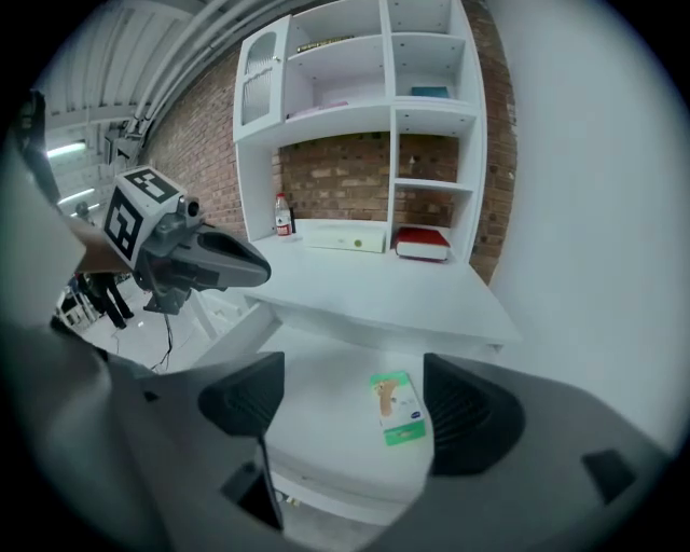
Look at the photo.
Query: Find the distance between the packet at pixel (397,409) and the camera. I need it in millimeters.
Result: 225
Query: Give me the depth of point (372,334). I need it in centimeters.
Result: 33.6
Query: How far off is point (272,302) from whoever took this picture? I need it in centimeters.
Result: 34.5
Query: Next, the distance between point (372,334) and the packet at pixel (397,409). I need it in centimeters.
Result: 15.3
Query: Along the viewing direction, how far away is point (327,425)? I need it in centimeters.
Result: 21.5
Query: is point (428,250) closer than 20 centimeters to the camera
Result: No
